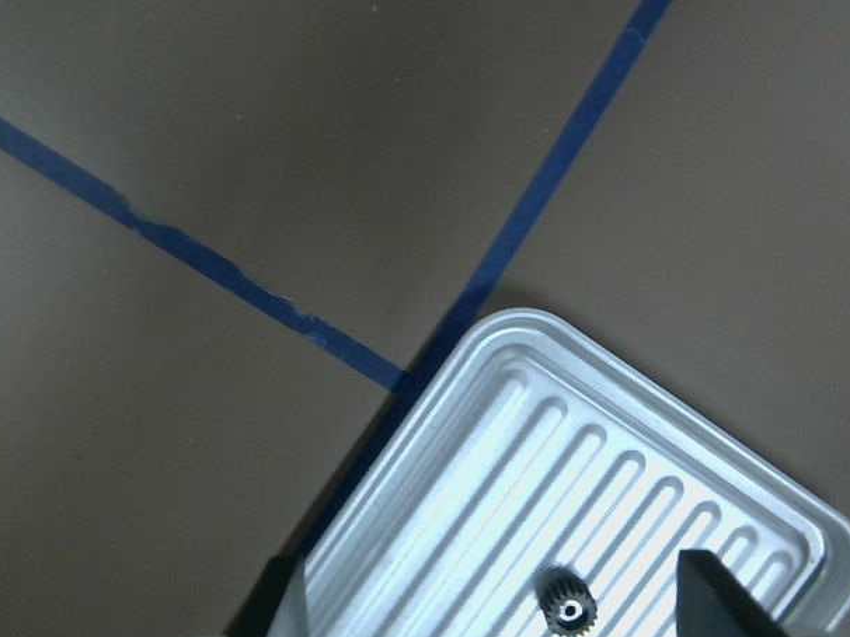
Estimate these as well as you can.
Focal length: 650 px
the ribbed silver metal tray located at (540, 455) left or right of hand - right
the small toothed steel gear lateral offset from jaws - right by 1.6 in
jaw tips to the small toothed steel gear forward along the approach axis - 3.8 in
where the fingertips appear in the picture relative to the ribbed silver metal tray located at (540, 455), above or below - below
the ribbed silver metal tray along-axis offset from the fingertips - 4.0 in
